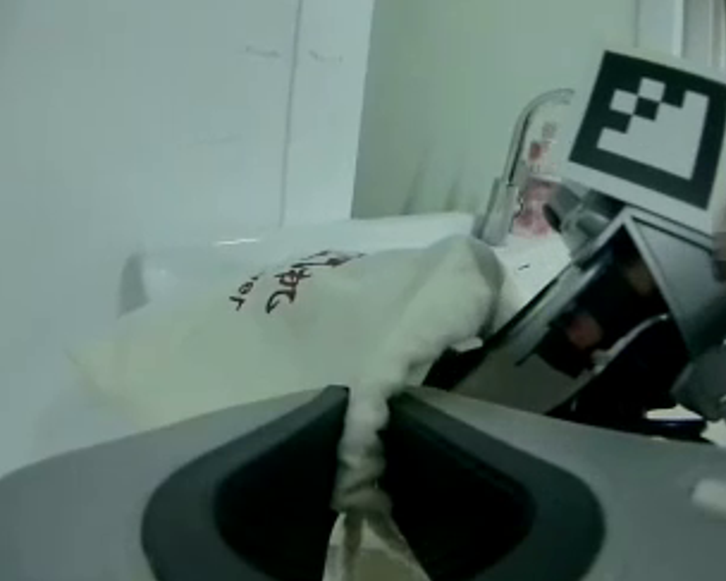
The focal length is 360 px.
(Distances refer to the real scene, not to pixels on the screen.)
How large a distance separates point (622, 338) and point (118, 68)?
40.8cm

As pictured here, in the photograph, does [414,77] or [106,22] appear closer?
[106,22]

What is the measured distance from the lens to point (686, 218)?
9.3cm

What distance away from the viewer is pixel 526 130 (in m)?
0.491

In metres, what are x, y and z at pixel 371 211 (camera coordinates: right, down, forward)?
(0.016, -0.144, 0.648)

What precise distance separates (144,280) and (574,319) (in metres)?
0.338

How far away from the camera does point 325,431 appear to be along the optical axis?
3.89 inches

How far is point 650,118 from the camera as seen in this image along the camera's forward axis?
0.096 metres

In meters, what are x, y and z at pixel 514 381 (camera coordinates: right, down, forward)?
(0.058, 0.037, 0.136)

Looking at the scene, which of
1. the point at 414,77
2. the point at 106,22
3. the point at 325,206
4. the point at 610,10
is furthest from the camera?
the point at 610,10

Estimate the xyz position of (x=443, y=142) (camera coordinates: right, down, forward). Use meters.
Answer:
(0.166, -0.299, 0.682)

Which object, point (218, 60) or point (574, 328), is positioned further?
point (218, 60)

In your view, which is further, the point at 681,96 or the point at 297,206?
the point at 297,206

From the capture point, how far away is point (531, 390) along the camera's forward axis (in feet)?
0.438

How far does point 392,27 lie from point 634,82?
0.564m

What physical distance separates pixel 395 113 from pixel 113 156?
1.545 feet

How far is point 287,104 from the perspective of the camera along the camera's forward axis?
35.2 centimetres

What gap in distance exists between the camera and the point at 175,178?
12.76 inches

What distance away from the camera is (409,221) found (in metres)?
0.523

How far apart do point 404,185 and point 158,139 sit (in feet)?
1.540

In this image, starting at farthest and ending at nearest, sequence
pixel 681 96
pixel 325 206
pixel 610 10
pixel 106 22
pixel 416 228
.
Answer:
1. pixel 610 10
2. pixel 416 228
3. pixel 325 206
4. pixel 106 22
5. pixel 681 96

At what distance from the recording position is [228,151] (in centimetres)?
34.1

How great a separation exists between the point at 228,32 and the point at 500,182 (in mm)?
443
